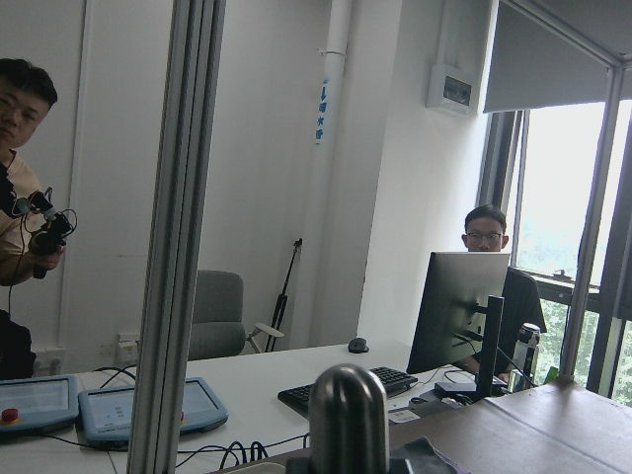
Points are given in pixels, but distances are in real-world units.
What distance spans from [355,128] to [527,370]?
1639 mm

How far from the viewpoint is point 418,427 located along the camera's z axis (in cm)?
96.0

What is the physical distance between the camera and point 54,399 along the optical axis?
1.032m

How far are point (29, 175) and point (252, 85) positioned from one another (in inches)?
61.50

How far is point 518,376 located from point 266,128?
6.661 ft

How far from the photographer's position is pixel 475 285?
4.372 feet

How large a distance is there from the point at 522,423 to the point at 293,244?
216.9 centimetres

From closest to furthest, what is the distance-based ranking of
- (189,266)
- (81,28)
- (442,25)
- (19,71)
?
(189,266), (19,71), (81,28), (442,25)

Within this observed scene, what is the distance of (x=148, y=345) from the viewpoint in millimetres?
613

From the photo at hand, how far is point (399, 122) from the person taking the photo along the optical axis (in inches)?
99.09

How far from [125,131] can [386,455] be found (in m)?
2.517

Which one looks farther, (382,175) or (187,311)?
(382,175)

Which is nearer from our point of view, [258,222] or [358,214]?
[358,214]

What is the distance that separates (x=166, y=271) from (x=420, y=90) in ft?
7.537

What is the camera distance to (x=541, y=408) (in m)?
1.136

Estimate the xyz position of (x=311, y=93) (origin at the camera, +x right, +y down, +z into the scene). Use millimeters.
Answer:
(-32, -953, 2988)

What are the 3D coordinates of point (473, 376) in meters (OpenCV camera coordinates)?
(0.542, 0.473, 1.585)

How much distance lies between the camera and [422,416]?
1081 mm

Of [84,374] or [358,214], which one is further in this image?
[358,214]

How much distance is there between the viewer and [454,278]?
1.221 metres

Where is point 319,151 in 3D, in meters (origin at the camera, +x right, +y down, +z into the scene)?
(0.018, -0.516, 2.686)

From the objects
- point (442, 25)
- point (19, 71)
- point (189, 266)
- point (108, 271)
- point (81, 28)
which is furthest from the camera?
point (442, 25)

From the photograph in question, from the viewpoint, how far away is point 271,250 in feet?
9.801
